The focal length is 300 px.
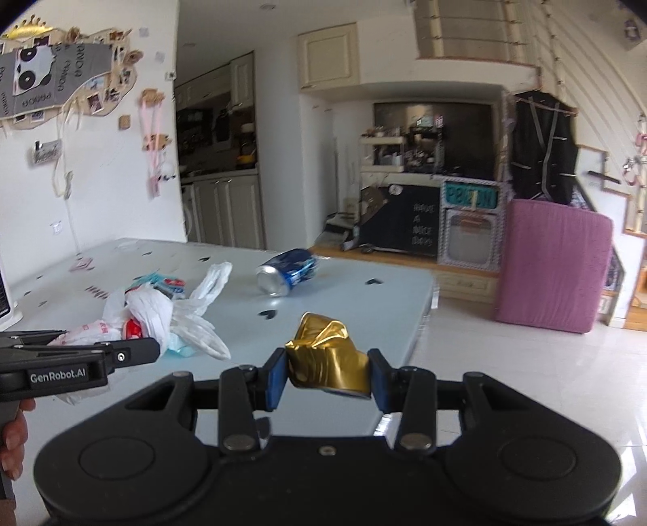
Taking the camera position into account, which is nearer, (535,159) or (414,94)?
(535,159)

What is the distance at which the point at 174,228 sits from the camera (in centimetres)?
133.0

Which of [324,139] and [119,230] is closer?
[119,230]

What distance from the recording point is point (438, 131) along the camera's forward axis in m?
1.748

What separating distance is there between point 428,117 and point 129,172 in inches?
69.91

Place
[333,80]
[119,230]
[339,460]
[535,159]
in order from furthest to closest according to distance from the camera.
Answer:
[333,80], [535,159], [119,230], [339,460]

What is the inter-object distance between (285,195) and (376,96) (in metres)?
1.085

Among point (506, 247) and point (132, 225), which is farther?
point (506, 247)

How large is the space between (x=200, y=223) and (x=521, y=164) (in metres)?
2.875

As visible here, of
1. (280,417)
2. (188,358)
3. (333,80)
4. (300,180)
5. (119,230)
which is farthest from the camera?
(300,180)

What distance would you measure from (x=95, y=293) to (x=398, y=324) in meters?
0.633

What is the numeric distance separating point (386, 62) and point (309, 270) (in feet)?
5.917

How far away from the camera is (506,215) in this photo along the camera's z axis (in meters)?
1.520

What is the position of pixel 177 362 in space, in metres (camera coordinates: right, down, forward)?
(-0.185, 0.098, 0.320)

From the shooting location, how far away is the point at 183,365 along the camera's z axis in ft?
1.035

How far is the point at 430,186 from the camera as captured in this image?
1849 millimetres

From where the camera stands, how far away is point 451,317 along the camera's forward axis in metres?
1.778

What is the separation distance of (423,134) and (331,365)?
209.7cm

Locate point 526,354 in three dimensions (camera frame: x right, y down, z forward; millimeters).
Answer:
(1063, 401, 1360)

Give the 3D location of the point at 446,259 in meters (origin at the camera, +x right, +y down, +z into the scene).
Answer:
(0.774, -0.144, 1.920)

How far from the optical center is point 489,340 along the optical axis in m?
1.519

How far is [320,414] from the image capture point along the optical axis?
0.251m

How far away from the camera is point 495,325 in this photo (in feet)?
5.435
